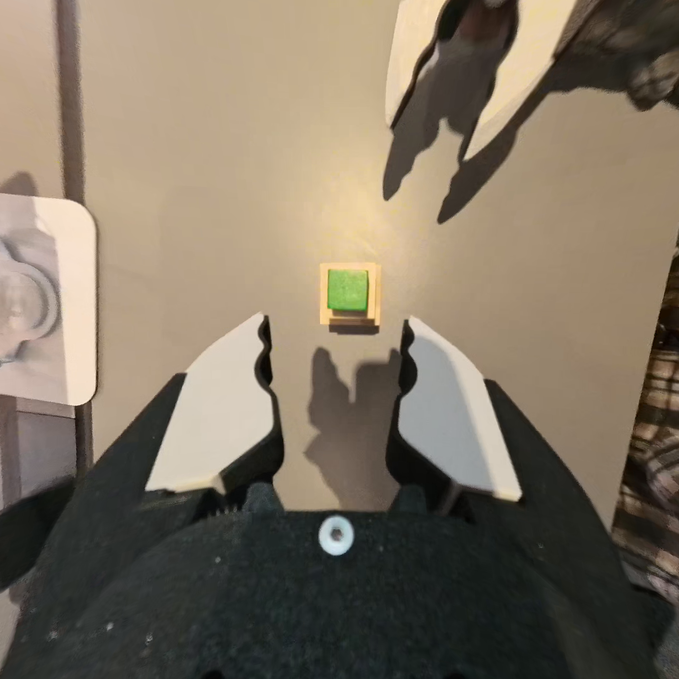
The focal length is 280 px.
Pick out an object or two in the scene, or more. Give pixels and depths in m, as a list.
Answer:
- green cube (347,289): 0.177 m

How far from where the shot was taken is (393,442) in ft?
0.242

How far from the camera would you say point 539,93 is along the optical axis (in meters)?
0.250

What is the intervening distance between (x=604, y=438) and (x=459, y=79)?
0.366 metres

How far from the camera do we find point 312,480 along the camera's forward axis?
12.52 inches

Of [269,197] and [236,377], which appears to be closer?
[236,377]

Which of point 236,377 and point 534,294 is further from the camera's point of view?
point 534,294

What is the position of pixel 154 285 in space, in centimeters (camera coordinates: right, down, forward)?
(-20.0, -5.9, 30.8)

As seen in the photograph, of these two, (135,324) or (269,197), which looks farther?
(135,324)

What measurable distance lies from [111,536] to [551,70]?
1.319ft

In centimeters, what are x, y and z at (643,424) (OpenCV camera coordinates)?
(31.9, 9.0, 29.9)

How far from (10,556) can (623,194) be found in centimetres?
72.6

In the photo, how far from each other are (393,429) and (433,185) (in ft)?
0.878

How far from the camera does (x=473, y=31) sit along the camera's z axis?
194 mm

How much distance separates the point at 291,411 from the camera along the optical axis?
31.1 centimetres

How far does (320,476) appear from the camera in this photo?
1.039 feet

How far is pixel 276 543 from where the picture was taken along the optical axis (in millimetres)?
48

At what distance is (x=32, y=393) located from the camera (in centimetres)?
33.5
